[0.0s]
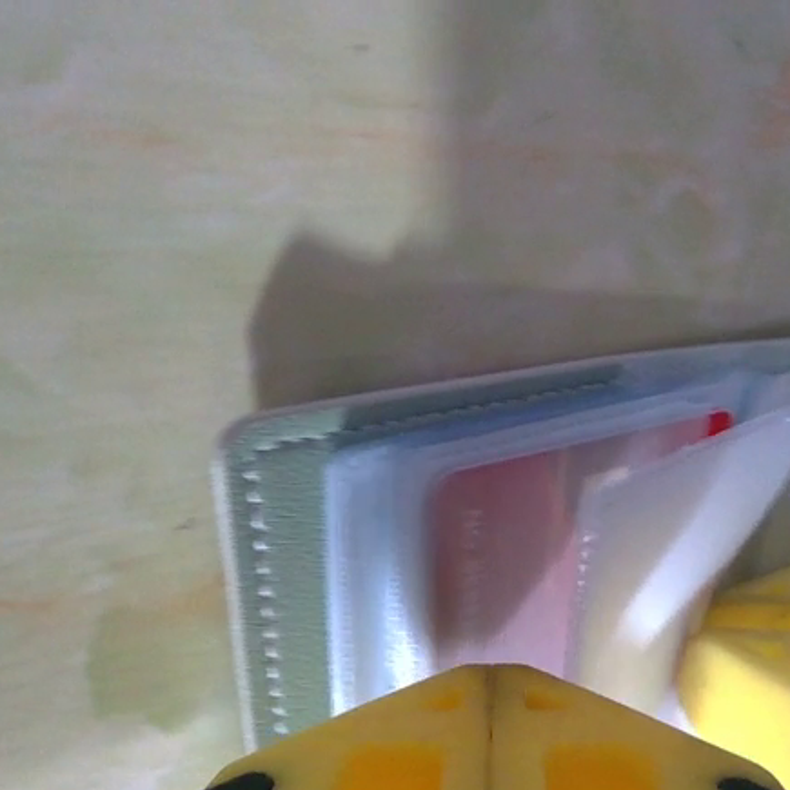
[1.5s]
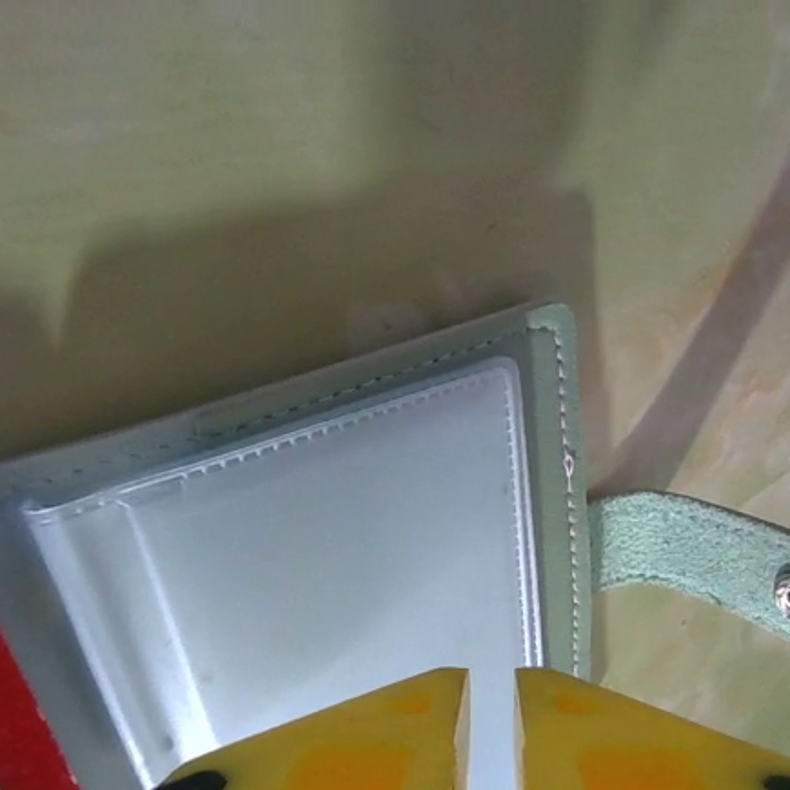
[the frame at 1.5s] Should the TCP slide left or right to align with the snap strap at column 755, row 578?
Right.
